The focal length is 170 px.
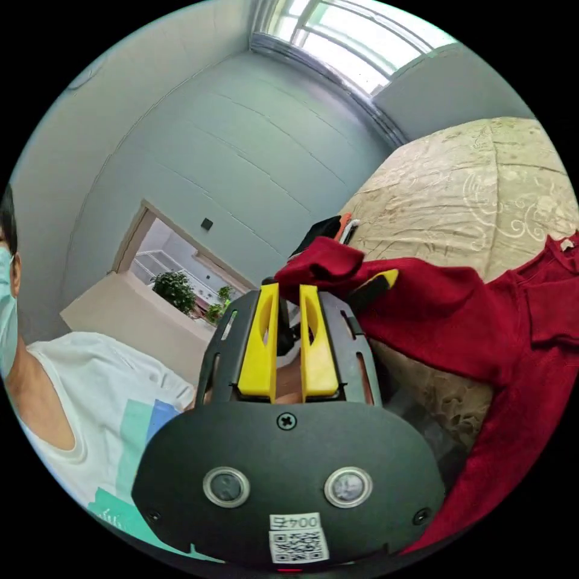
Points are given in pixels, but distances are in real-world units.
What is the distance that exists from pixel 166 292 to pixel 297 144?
247.7 centimetres

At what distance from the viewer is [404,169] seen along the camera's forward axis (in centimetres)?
70.8

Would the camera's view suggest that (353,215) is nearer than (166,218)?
Yes

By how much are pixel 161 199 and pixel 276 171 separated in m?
1.20

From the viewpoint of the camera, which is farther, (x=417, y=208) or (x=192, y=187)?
(x=192, y=187)

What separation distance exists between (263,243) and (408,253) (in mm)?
1414

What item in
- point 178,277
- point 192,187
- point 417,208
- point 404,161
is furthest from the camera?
point 178,277

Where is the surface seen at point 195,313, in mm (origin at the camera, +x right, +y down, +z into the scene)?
(-1588, 314, 2546)

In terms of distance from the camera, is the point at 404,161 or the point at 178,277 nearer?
the point at 404,161

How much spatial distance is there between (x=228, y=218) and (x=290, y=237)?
647 millimetres

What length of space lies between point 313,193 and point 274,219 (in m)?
0.50

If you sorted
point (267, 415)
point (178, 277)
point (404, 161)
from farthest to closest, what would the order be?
1. point (178, 277)
2. point (404, 161)
3. point (267, 415)

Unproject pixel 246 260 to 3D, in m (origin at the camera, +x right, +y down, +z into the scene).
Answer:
(-0.449, -0.340, 1.649)

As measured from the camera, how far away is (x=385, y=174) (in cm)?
88.5

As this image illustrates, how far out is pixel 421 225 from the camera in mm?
428

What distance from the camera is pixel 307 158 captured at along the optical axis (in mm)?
1433

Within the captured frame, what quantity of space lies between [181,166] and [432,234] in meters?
2.04

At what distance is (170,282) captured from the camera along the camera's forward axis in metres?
2.05

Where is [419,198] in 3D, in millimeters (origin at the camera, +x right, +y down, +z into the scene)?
(518, -384, 491)

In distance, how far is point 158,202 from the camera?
1242 millimetres

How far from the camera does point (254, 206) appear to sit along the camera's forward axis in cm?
149.3

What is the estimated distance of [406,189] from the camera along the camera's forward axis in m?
0.59

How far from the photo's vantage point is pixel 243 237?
5.153 feet
